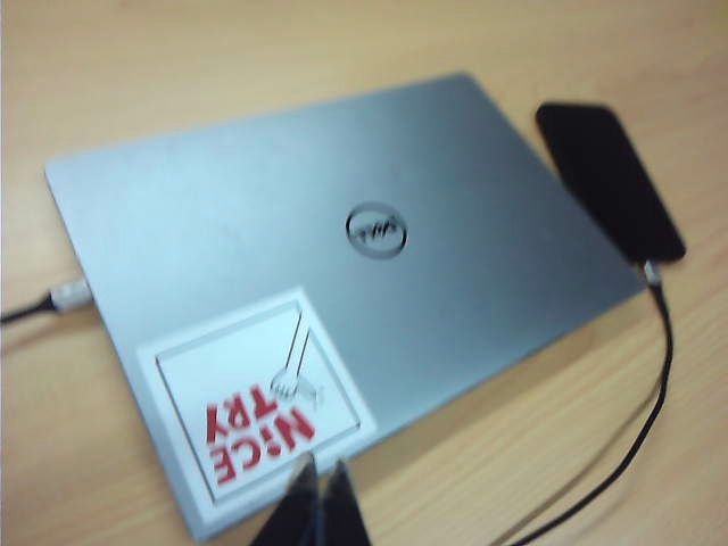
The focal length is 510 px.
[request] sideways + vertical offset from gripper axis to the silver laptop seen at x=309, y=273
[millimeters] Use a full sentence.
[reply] The alignment correction needed for the silver laptop seen at x=309, y=273 in the tool frame is 30 millimeters left and 66 millimeters down.
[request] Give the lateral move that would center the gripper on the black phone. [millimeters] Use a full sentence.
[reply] The lateral offset of the black phone from the gripper fingertips is 193 millimeters right.
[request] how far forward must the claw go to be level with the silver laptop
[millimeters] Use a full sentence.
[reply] The gripper's remaining advance to be level with the silver laptop is 198 millimeters.
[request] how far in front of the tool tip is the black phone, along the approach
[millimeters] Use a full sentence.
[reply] Along the tool axis, the black phone sits beyond the tool tip by 362 millimeters.
